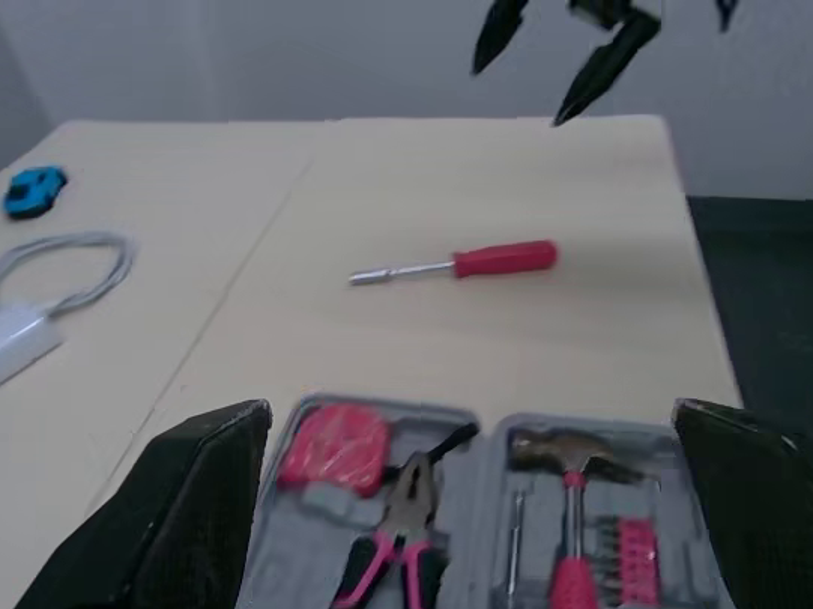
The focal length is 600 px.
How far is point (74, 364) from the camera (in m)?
0.447
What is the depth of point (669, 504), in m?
0.312
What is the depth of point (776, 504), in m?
0.072
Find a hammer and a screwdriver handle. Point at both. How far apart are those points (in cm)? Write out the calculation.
Hammer: at (576, 454), depth ≈ 33.0 cm
Screwdriver handle: at (532, 254), depth ≈ 46.7 cm
Gap in the image plane ≈ 13.7 cm
Depth gap = 46.7 - 33.0 = 13.7 cm
Total distance = √(gap in the image plane² + depth gap²) = √(13.7² + 13.7²) = 19.4 cm
